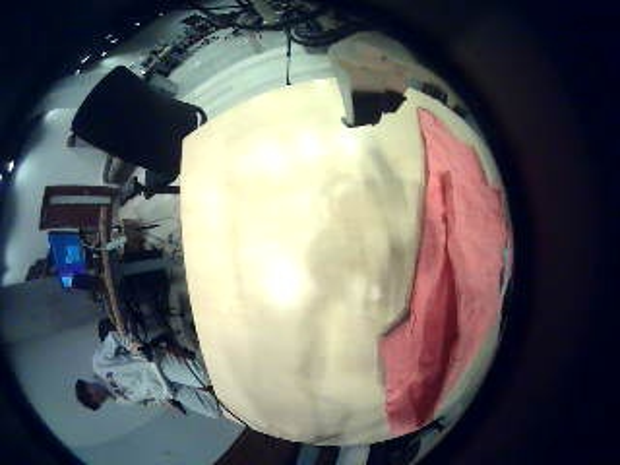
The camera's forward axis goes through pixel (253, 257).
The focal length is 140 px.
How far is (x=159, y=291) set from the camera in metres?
1.693

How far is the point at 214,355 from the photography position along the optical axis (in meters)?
0.260

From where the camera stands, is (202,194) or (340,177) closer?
(340,177)

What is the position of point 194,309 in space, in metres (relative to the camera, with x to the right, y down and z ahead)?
(-0.116, 0.102, 0.266)

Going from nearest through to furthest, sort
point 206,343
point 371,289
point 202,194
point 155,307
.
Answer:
point 371,289 → point 202,194 → point 206,343 → point 155,307

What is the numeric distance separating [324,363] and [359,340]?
2.29 inches

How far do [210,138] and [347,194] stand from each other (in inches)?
9.60

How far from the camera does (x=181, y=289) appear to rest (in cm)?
151.4

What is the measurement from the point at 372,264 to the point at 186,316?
71.10 inches

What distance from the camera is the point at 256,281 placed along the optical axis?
0.629 feet

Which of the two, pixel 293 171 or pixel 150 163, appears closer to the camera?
pixel 293 171

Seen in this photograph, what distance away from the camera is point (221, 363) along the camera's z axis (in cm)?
25.2

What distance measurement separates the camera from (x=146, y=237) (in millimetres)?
1755

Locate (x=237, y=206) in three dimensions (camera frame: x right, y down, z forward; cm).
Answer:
(-2.2, -7.2, 19.4)

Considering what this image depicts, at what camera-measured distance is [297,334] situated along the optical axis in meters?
0.171

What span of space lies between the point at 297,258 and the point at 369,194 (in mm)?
106

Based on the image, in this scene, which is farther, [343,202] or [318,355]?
[318,355]

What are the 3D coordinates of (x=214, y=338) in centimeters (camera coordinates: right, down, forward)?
(-7.5, 15.4, 25.0)

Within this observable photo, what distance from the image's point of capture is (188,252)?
0.254 metres

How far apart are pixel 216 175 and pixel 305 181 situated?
139 mm

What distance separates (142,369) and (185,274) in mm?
994

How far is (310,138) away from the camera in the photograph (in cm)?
13.7

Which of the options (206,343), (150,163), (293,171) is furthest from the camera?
(150,163)
